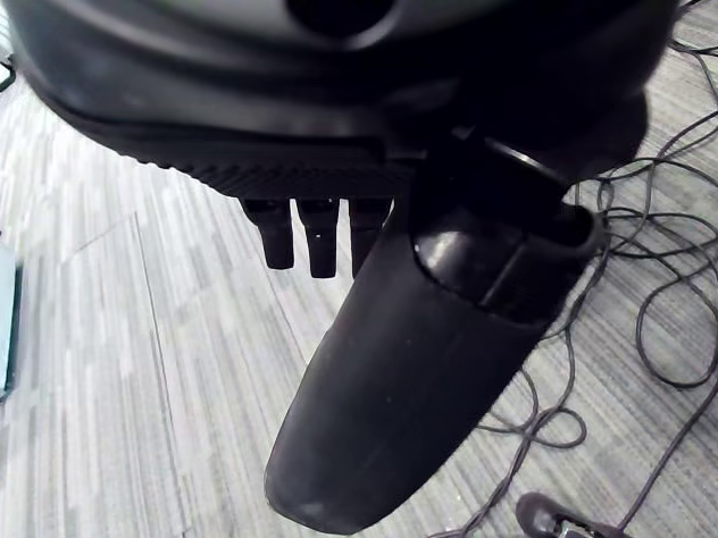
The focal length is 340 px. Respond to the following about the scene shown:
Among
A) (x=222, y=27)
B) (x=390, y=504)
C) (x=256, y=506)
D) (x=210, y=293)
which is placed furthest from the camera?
(x=210, y=293)

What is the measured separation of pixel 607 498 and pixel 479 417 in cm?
53.9

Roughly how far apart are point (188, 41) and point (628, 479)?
0.621m

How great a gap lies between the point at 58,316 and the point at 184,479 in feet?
2.443

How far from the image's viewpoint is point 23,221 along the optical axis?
1464mm

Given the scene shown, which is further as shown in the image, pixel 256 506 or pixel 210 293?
pixel 210 293

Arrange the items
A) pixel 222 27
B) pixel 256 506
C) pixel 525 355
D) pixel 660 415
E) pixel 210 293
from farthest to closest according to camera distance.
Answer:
1. pixel 210 293
2. pixel 256 506
3. pixel 660 415
4. pixel 525 355
5. pixel 222 27

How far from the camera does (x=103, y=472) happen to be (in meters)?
0.758

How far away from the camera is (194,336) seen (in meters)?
0.839

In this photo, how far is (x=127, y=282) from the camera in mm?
1025

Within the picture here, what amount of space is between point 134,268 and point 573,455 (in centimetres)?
115.8

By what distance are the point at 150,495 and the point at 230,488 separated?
0.634ft

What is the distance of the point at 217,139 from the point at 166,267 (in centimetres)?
107.6

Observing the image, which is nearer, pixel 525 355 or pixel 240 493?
pixel 525 355

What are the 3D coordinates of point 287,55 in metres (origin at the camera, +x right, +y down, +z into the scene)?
(-0.008, -0.025, 0.041)

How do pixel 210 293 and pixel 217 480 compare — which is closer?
pixel 217 480

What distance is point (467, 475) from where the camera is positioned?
19.57 inches

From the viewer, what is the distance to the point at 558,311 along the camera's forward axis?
2.28 inches

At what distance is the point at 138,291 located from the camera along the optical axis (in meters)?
0.990

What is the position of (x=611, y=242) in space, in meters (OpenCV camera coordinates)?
(0.442, -0.046, 0.580)

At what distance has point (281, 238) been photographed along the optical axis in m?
0.145

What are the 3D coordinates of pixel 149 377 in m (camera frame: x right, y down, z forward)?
(-0.501, 0.261, 0.832)

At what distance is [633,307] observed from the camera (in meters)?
0.520
